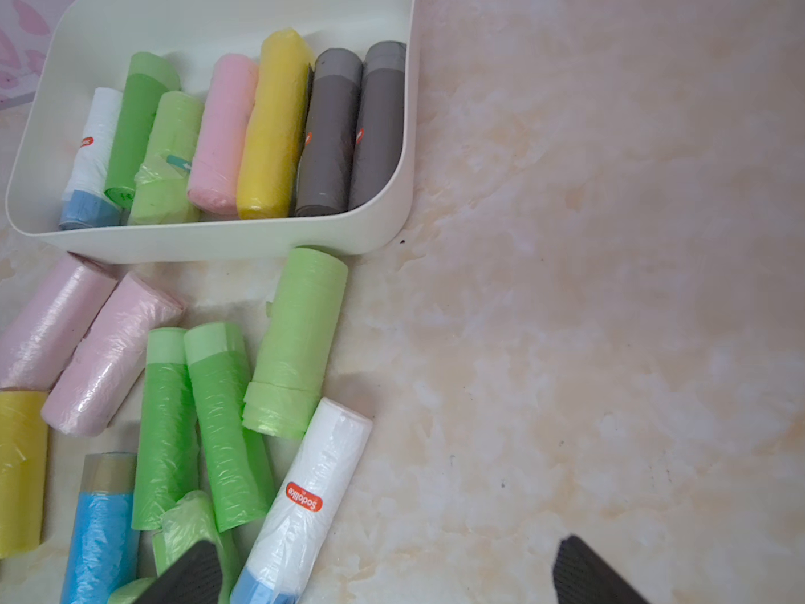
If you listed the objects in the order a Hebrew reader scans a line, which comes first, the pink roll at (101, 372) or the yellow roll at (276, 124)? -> The yellow roll.
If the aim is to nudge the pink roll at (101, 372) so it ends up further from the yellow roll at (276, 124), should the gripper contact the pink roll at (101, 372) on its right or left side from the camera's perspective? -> Right.
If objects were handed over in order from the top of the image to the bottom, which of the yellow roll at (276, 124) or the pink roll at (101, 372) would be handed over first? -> The yellow roll.
